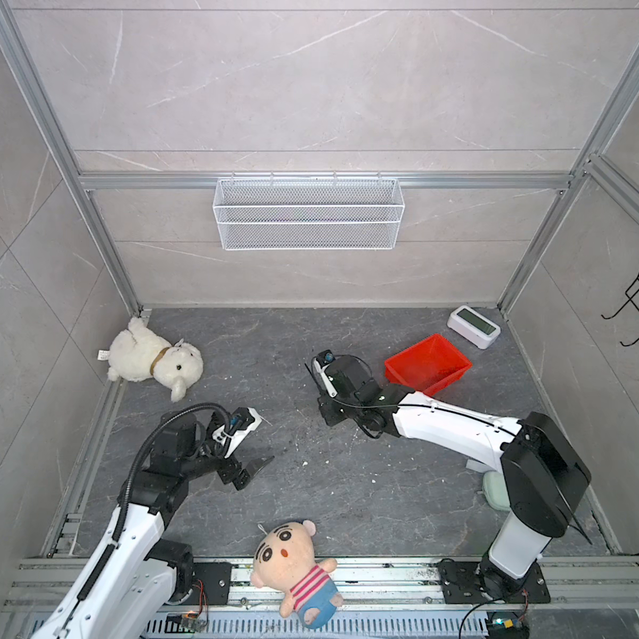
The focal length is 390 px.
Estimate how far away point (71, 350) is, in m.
0.943
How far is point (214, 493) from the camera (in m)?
0.864
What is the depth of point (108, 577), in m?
0.466
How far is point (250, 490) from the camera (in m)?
0.870
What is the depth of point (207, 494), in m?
0.863
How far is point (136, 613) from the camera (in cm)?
54.4
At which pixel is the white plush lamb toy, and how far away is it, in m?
(135, 354), 1.001 m
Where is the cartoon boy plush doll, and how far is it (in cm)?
(285, 559), 70.1 cm
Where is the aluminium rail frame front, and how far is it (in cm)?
(380, 598), 74.3 cm
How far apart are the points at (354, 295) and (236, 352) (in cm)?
41.9
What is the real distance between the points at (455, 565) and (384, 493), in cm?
18.5
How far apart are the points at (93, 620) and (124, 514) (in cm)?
11.8
